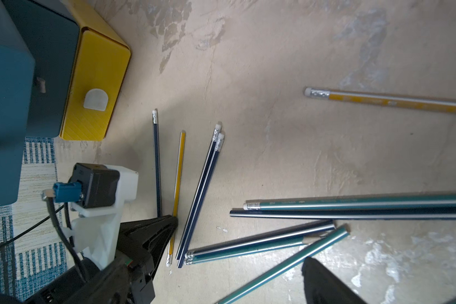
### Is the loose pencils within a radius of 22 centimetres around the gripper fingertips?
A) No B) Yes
B) Yes

